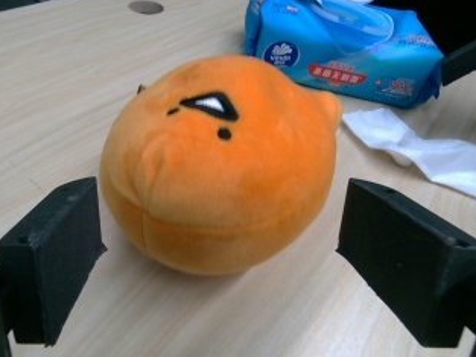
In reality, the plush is 107 millimetres wide.
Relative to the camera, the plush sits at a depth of 133 millimetres.
